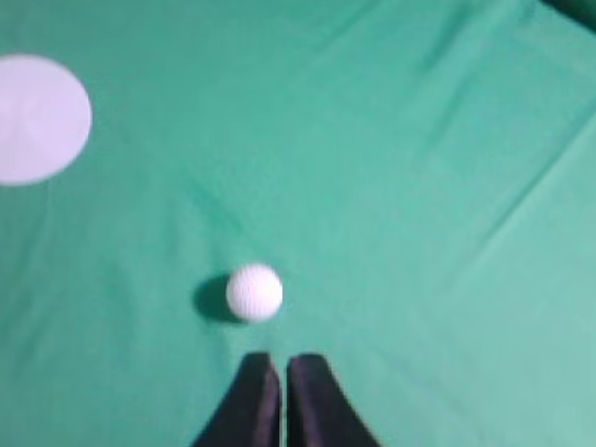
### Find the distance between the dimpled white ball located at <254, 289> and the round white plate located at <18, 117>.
269 millimetres

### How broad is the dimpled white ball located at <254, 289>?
38 millimetres

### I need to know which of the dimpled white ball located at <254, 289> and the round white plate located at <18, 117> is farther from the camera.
the round white plate

